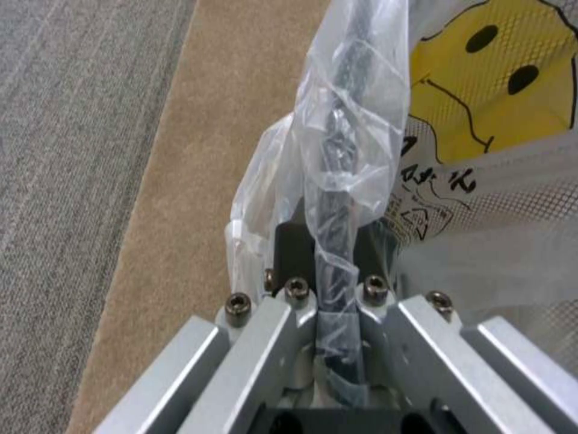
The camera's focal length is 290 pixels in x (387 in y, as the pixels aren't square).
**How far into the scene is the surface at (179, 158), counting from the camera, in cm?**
About 46.4 centimetres from the camera.

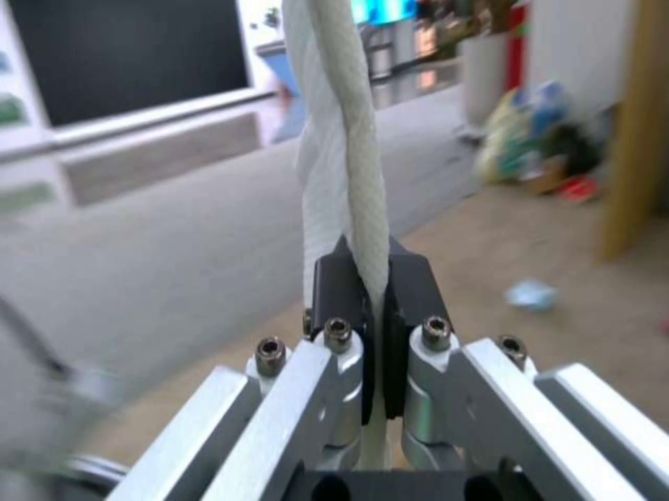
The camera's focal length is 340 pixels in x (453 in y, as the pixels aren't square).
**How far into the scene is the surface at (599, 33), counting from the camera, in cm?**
About 128.5 centimetres from the camera.

